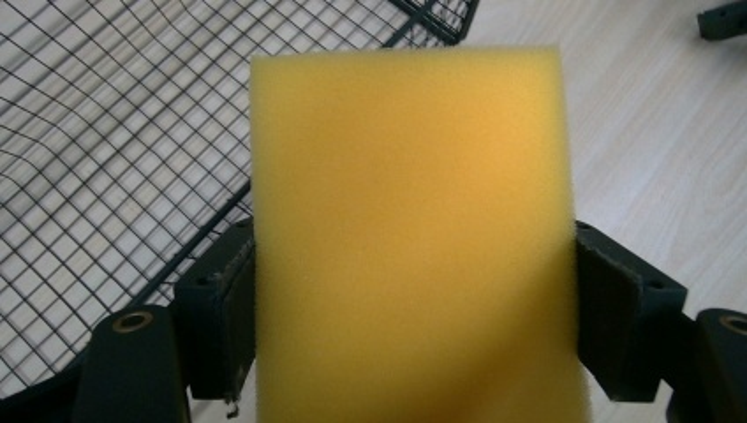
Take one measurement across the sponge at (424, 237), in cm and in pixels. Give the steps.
Physical size: about 6.2 cm
Edge pixels: (255, 241), (573, 234)
Size in pixels = sqrt((573 - 255)^2 + (241 - 234)^2) = 318 px
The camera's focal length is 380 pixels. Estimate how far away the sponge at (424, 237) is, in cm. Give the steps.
Depth = focal length * physical size / size in pixels = 380 * 6.2 / 318 = 7.4 cm
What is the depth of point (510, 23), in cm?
24.1
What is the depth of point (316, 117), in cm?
7.2
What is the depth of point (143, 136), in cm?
22.6
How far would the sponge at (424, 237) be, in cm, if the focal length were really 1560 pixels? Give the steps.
Depth = focal length * physical size / size in pixels = 1560 * 6.2 / 318 = 30.4 cm
